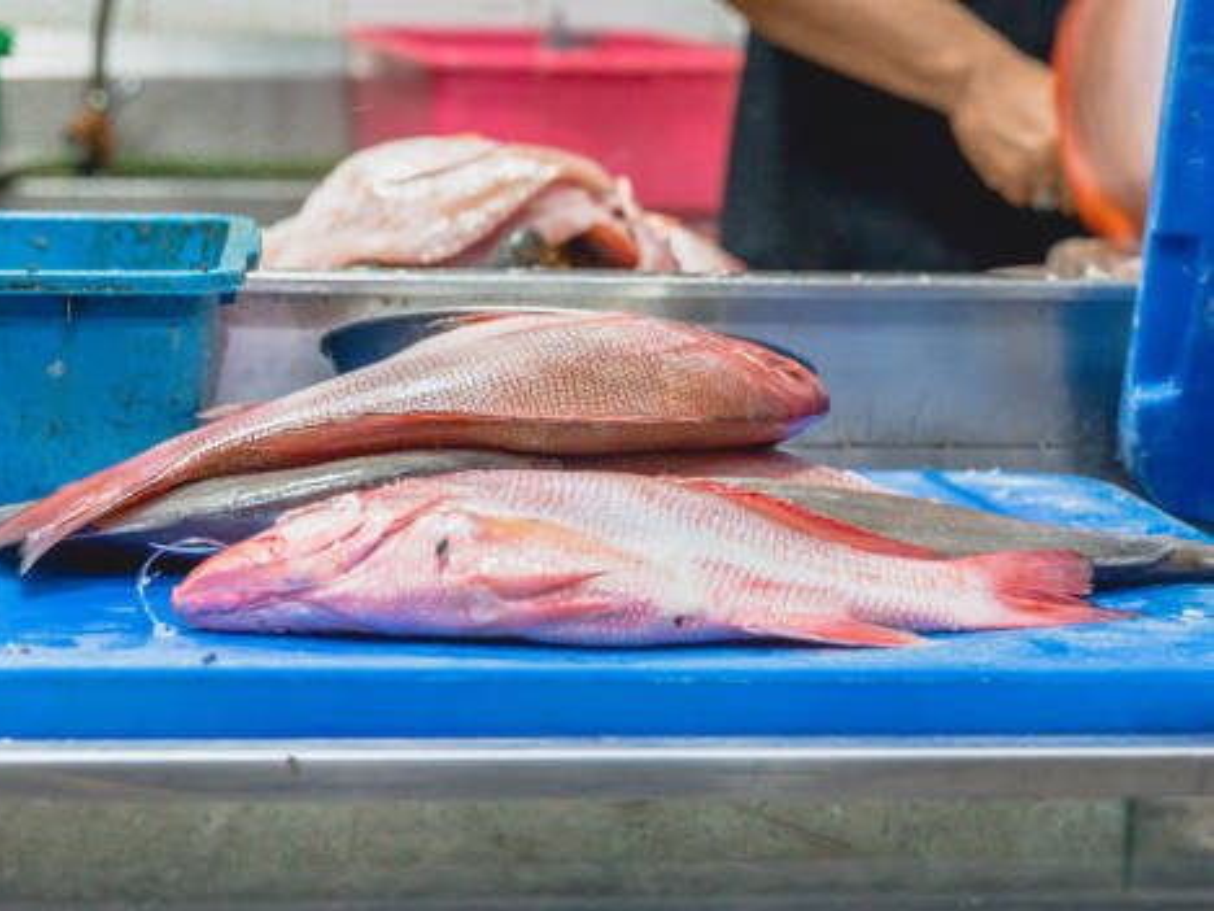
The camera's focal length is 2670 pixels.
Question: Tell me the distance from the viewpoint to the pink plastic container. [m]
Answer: 2.63m

